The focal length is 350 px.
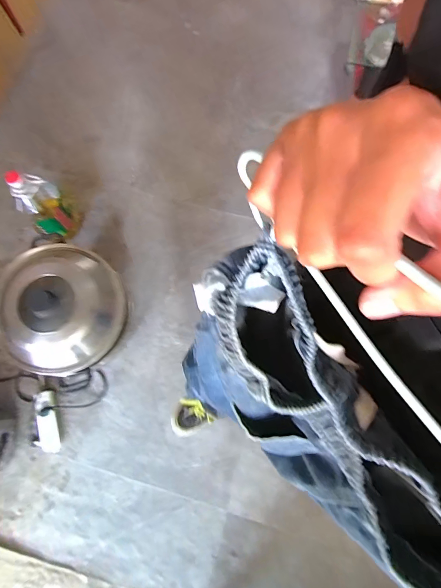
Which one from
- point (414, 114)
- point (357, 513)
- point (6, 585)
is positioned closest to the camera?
point (414, 114)

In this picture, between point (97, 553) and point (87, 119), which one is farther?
point (87, 119)

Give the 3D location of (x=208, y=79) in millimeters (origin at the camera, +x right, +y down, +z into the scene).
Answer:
(-55, -983, 1580)

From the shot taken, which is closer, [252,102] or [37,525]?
[37,525]

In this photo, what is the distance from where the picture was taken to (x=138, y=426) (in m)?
1.152

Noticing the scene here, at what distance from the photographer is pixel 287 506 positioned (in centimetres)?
109.2

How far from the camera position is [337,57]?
61.47 inches

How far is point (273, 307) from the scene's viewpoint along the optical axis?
0.914 ft

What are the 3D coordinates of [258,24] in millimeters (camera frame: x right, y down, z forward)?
(184, -1302, 1672)

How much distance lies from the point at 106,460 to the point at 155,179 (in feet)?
3.561

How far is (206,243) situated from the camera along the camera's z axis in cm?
138.1

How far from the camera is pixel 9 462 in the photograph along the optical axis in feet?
3.625

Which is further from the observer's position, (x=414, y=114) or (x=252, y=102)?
(x=252, y=102)

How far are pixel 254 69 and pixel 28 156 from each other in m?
1.082

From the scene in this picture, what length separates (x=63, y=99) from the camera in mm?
1563

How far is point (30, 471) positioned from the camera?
1116mm

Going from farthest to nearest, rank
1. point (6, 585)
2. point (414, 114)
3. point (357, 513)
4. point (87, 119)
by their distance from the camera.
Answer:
point (87, 119)
point (6, 585)
point (357, 513)
point (414, 114)

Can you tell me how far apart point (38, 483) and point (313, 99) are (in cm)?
185.2

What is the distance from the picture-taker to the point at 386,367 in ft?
0.596

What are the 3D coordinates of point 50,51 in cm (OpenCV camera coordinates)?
(-77.9, -111.0, 158.0)

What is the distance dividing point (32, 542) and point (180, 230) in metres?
1.147

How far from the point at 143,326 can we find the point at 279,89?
1234 millimetres

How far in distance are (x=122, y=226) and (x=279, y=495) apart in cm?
112.1
